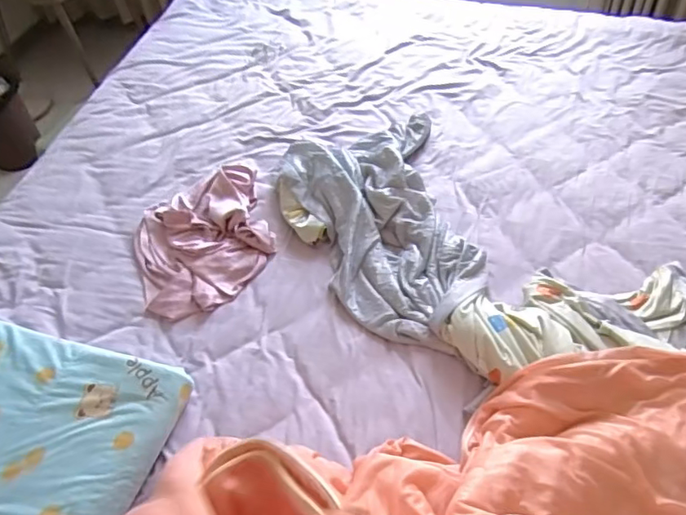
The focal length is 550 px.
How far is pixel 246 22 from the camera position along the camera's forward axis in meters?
1.864

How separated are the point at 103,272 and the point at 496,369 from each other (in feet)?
2.697

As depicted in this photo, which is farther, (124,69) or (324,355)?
(124,69)

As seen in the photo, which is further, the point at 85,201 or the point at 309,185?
the point at 85,201

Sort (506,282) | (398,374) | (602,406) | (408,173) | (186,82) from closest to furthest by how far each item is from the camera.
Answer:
(602,406), (398,374), (506,282), (408,173), (186,82)

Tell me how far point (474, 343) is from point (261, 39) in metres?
1.267

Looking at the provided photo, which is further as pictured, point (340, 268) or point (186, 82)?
point (186, 82)

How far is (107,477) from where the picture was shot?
81.6 cm

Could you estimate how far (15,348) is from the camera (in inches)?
39.12

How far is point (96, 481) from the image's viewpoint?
809mm

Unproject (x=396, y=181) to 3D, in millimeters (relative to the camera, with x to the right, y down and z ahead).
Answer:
(122, -161, 1210)

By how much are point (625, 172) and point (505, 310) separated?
56.8 cm

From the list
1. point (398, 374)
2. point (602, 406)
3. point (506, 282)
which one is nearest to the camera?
point (602, 406)

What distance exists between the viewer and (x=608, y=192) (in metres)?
1.240

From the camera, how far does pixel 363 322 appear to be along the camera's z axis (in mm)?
1036

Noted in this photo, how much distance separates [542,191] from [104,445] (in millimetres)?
1017

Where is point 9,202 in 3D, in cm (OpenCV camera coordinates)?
(-76.3, -11.9, 138.1)

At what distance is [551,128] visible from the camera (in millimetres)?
1403

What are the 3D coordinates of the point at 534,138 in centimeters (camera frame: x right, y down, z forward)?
(48.8, -29.8, 138.3)

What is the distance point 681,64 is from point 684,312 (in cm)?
90.5

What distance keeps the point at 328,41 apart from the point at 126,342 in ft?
3.718

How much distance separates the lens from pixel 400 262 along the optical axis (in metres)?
1.111

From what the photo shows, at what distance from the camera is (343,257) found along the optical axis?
1.134 m
